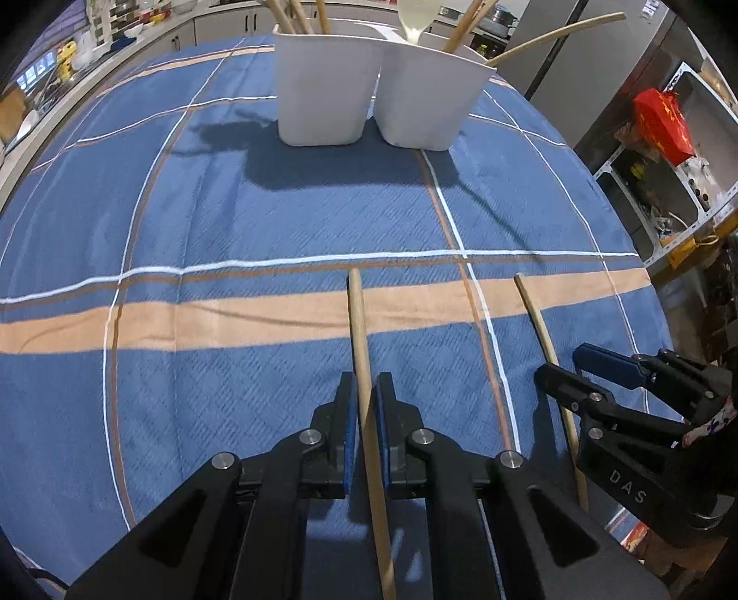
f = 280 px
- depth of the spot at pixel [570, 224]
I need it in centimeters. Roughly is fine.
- Estimated at 22 cm.
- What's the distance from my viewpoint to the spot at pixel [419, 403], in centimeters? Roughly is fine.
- Its depth is about 13 cm.
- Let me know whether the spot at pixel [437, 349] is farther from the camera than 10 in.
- No
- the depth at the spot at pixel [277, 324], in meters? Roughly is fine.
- Depth: 0.13 m.
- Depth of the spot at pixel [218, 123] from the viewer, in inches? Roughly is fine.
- Maybe 7 in.
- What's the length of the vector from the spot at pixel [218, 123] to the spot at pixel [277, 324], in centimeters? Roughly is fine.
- Around 20 cm, point to point.
